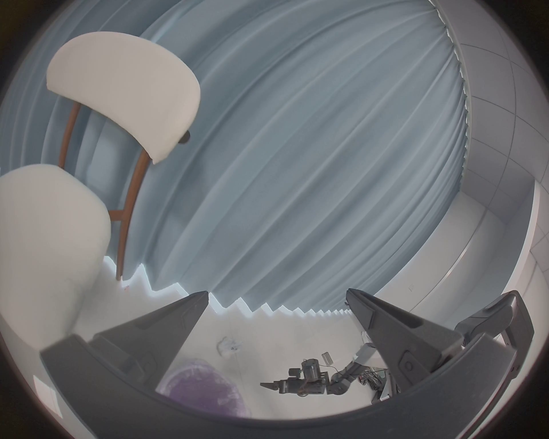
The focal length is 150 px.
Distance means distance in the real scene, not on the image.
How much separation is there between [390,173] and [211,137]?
2.477ft

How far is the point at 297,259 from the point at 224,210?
444 millimetres

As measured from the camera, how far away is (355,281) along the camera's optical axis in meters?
1.19

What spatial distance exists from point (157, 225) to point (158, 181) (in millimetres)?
234

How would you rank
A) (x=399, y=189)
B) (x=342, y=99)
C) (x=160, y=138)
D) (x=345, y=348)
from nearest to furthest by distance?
(x=160, y=138), (x=342, y=99), (x=399, y=189), (x=345, y=348)

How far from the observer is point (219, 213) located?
0.49 metres

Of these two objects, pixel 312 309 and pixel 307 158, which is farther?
pixel 312 309

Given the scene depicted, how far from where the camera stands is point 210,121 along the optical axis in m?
0.35

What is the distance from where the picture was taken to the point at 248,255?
2.184 feet

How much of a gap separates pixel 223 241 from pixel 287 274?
1.314 ft

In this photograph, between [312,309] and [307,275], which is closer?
[307,275]

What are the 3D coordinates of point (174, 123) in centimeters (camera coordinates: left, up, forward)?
(15.3, 14.7, 17.3)

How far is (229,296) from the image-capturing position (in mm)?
701

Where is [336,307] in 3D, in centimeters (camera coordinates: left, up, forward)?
(-72.2, -103.3, 150.3)

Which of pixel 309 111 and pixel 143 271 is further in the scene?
pixel 143 271

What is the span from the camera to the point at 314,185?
0.55m

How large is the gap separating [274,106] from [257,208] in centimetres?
30.7

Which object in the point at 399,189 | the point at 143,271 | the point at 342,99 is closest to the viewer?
the point at 342,99

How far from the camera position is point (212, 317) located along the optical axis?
658mm

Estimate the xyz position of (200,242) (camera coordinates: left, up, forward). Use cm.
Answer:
(29.3, -8.9, 54.8)

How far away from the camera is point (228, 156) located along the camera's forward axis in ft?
1.18

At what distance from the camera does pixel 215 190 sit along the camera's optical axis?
384 millimetres

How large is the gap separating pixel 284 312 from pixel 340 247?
0.71 m
